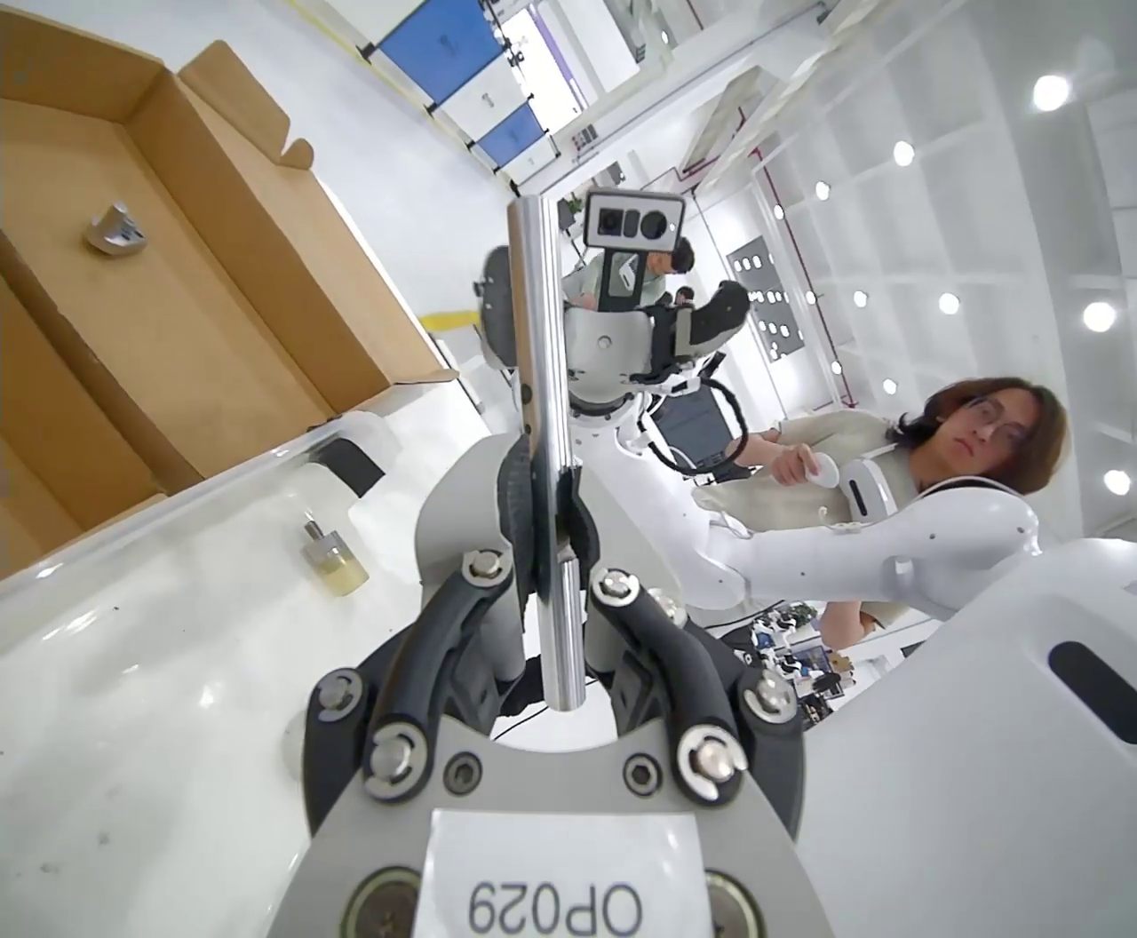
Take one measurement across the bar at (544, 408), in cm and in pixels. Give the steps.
True size: about 15.3 cm
Edge pixels: (530, 196), (565, 710)
Size in pixels = sqrt((565 - 530)^2 + (710 - 196)^2) = 515 px
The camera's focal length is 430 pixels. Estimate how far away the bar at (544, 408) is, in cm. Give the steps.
Depth = focal length * true size / size in pixels = 430 * 15.3 / 515 = 12.8 cm
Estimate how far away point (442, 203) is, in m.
3.357
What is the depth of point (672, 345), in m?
0.247
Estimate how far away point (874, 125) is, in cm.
395.3
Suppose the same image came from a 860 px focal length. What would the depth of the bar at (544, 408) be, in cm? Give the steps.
Depth = focal length * true size / size in pixels = 860 * 15.3 / 515 = 25.5 cm
